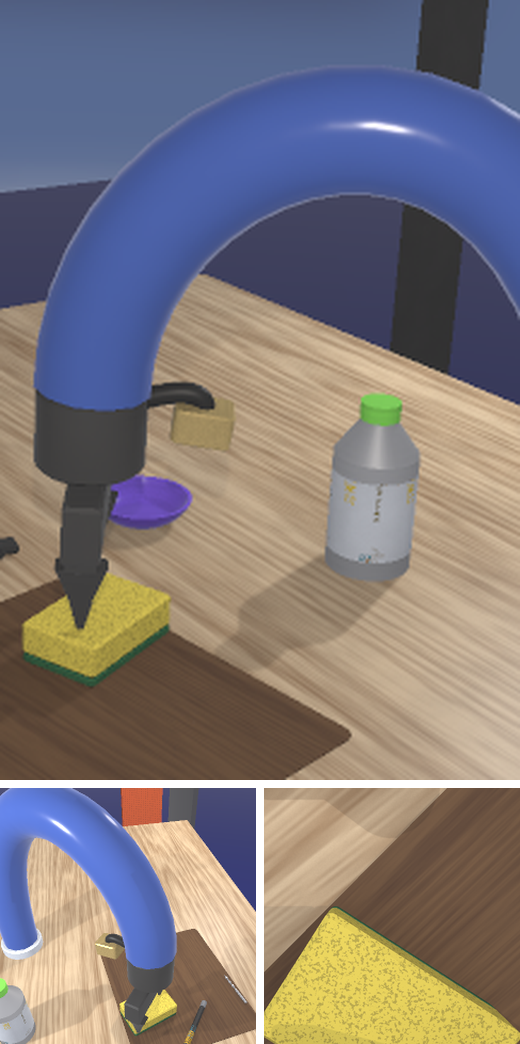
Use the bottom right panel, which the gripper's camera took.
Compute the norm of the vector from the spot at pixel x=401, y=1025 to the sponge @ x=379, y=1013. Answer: 9 millimetres.
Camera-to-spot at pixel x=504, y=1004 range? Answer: 158 millimetres.
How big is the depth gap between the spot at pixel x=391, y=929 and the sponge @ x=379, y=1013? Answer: 26 millimetres.
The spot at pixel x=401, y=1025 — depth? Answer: 123 millimetres.
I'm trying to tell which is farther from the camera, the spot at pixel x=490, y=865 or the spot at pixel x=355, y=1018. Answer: The spot at pixel x=490, y=865.
